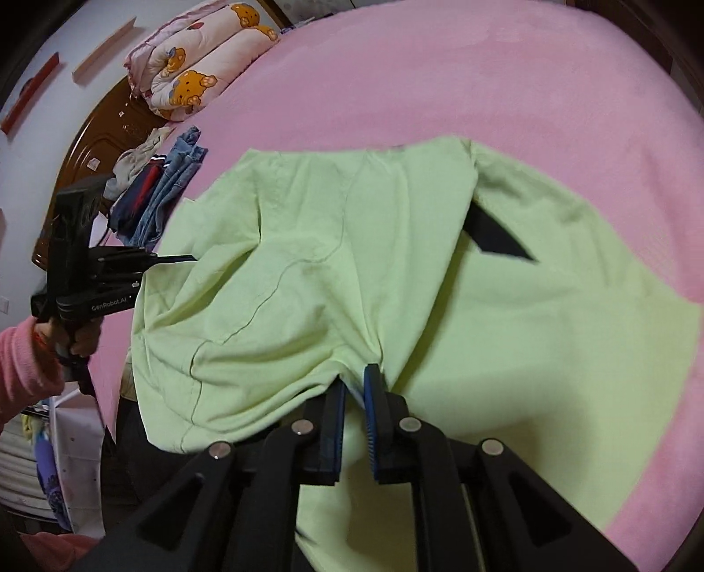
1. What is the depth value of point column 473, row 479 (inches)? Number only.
2.5
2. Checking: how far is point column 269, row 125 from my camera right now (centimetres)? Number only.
38.8
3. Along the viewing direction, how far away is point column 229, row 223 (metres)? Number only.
0.228
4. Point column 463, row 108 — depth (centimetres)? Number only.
23.5
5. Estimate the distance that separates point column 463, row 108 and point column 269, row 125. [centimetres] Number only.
32.7
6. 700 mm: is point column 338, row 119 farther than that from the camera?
No
